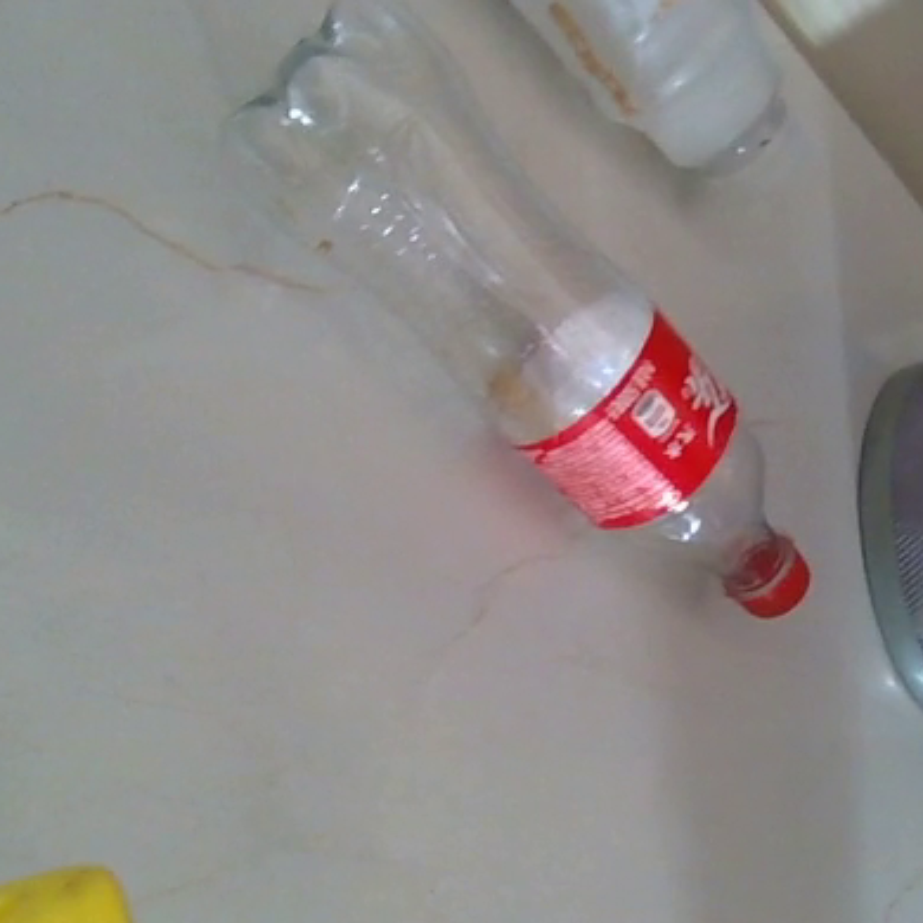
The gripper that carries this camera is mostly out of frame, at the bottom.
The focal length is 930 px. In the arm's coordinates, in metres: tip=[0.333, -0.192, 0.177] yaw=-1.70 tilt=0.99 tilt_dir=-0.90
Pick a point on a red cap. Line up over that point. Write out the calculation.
Red cap: pixel (772, 581)
Going straight down, the gripper lands at: (47, 829)
Offset right in the image ≈ 0.224 m
Offset up in the image ≈ 0.077 m
Image right, in the arm's axes = (cos(yaw), sin(yaw)) = (cos(-1.70), sin(-1.70)) = (-0.129, -0.992)
Image up, in the arm's axes = (-sin(yaw), cos(yaw)) = (0.992, -0.129)
Move = offset right * image right + offset up * image up = 0.224 * (-0.129, -0.992) + 0.077 * (0.992, -0.129) = (0.047, -0.232) m
New position = tip + move = (0.333, -0.192) + (0.047, -0.232) = (0.380, -0.424) m
Length of the move = sqrt(0.047^2 + (-0.232)^2) = 0.237 m
Lined up to begin with (within 0.02 m)? 0.237 >= 0.02, so no
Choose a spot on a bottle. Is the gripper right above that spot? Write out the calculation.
Bottle: pixel (377, 152)
Going straight down, the gripper lands at: (47, 829)
Offset right in the image ≈ 0.042 m
Offset up in the image ≈ 0.159 m
Image right, in the arm's axes = (cos(yaw), sin(yaw)) = (cos(-1.70), sin(-1.70)) = (-0.129, -0.992)
Image up, in the arm's axes = (-sin(yaw), cos(yaw)) = (0.992, -0.129)
Move = offset right * image right + offset up * image up = 0.042 * (-0.129, -0.992) + 0.159 * (0.992, -0.129) = (0.152, -0.062) m
New position = tip + move = (0.333, -0.192) + (0.152, -0.062) = (0.485, -0.254) m
Length of the move = sqrt(0.152^2 + (-0.062)^2) = 0.164 m
Lined up (within 0.02 m)? 0.164 >= 0.02, so no
